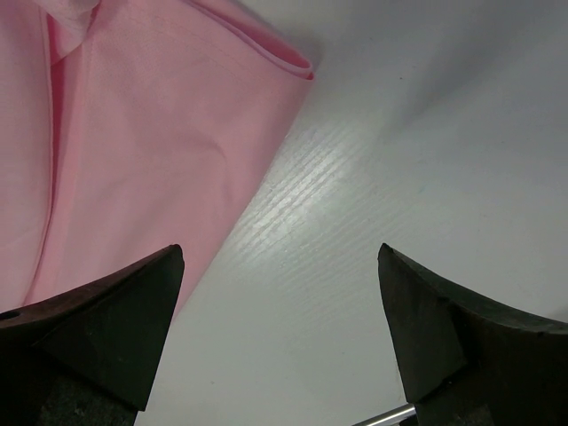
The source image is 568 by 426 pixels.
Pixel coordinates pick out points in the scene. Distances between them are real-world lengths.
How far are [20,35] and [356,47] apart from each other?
17.1 cm

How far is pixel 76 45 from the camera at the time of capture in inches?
6.99

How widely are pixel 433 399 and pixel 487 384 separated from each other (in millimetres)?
30

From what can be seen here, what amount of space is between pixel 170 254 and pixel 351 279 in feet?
0.468

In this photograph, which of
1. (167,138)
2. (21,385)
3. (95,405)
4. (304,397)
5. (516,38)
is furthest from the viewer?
(304,397)

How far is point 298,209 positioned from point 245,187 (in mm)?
35

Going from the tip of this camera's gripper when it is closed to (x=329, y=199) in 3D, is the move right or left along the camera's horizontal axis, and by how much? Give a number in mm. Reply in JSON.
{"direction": "right", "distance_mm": 28}

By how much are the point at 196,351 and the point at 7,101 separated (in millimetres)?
235

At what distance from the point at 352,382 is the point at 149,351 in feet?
0.806

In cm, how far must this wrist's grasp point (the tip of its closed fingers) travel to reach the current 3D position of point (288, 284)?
10.9

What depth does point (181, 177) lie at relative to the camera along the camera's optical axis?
214 mm

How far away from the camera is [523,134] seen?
0.175 metres

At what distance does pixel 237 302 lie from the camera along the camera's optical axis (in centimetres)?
27.0

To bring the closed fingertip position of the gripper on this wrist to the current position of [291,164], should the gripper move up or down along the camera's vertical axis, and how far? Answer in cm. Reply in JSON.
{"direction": "up", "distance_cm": 4.5}

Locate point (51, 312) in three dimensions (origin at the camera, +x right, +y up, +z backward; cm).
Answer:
(-5.4, -2.3, -7.8)

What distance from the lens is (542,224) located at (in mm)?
202

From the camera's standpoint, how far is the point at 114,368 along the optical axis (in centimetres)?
9.3

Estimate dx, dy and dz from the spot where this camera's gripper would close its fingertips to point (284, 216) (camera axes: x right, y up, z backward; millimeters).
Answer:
(1, 15, -72)

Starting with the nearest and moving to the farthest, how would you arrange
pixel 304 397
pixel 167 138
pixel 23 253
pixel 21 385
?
1. pixel 21 385
2. pixel 167 138
3. pixel 23 253
4. pixel 304 397

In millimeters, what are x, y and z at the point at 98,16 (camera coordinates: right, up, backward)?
(-94, 95, -169)

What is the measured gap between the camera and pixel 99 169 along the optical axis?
0.218 m

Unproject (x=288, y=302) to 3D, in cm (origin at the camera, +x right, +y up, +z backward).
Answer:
(-0.2, -6.9, -26.3)

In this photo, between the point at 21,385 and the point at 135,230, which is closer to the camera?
the point at 21,385

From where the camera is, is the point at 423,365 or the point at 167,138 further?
the point at 167,138

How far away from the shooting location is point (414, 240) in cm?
21.9

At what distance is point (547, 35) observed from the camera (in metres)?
0.151

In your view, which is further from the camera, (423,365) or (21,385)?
(423,365)
